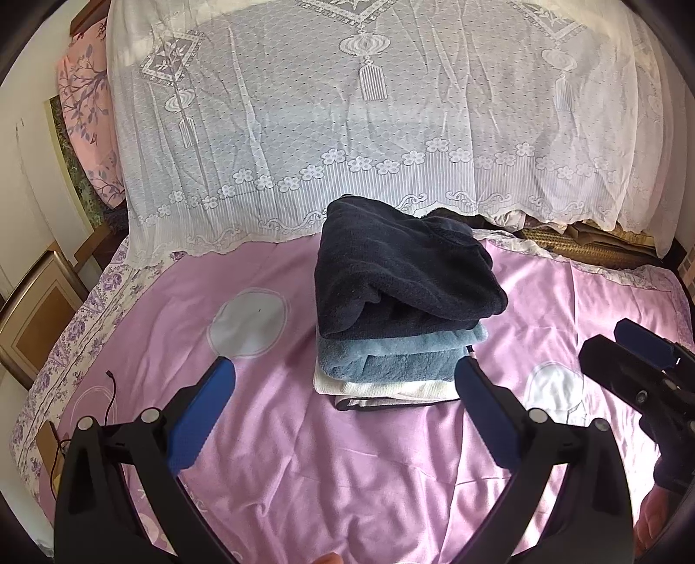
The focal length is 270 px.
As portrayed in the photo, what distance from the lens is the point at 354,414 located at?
0.333 m

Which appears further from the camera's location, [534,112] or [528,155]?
[528,155]

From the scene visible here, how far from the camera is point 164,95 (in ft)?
1.381

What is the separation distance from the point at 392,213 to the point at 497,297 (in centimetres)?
18.9

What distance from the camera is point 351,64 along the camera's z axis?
40.2 centimetres

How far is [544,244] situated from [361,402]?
2.036 ft

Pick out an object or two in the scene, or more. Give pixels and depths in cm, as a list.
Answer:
- pink bed (348, 469): 27.1 cm

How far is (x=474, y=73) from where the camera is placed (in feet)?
1.227

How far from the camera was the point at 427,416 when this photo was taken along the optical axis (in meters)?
0.322

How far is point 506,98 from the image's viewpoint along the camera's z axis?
1.271 feet

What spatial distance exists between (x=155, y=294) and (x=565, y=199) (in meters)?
1.020

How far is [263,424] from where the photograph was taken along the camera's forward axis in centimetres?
31.9

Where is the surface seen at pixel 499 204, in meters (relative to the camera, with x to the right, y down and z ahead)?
(0.385, -0.201, 0.559)

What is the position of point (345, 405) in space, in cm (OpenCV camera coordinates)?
(0.2, 16.1, 33.1)

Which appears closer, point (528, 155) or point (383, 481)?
point (383, 481)

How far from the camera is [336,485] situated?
0.256 meters

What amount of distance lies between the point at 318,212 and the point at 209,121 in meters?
0.357

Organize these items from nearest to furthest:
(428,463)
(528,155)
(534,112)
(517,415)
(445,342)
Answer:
(517,415) → (445,342) → (428,463) → (534,112) → (528,155)
